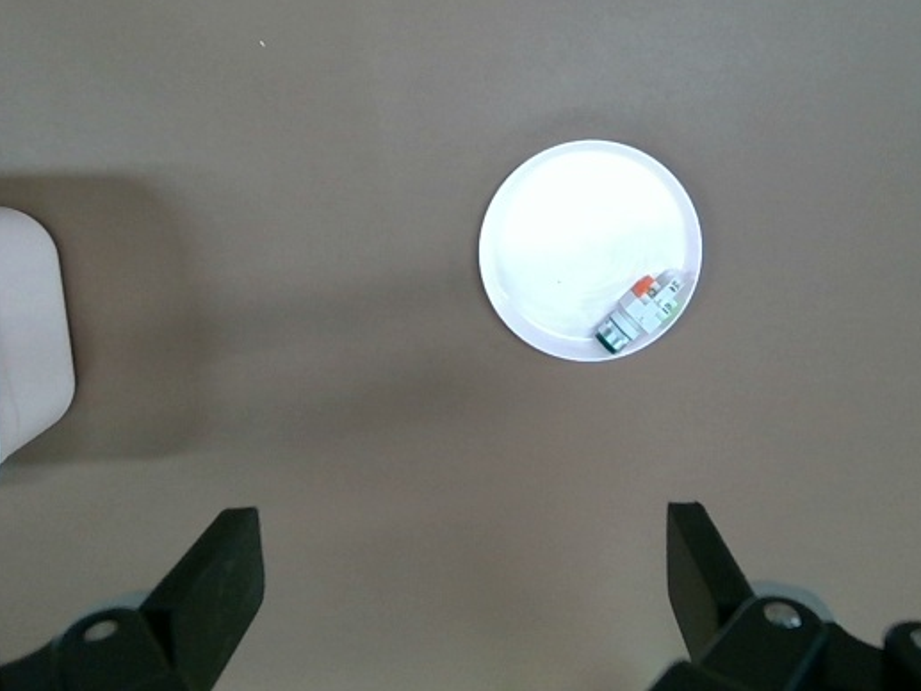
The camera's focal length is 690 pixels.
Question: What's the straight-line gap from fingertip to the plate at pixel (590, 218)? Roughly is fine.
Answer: It measures 0.44 m.

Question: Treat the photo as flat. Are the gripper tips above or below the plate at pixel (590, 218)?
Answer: The gripper tips appear below the plate at pixel (590, 218) in the photo.

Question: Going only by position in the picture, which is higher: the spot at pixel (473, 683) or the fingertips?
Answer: The fingertips are higher in the picture.

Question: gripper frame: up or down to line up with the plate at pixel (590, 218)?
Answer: The gripper should go up.

